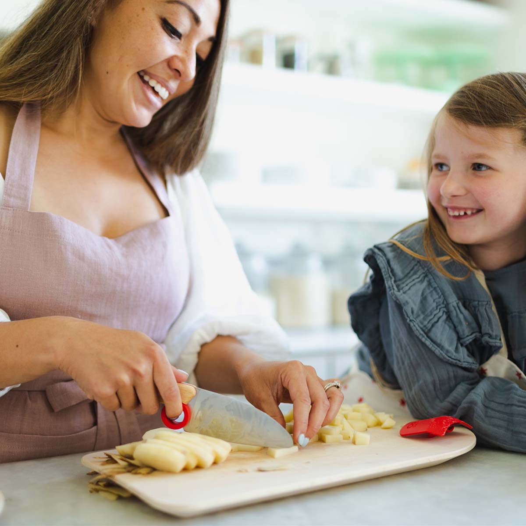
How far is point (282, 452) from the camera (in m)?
0.796
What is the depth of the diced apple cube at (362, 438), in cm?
86.0
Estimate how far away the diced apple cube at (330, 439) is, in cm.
87.1
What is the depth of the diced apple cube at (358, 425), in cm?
94.0
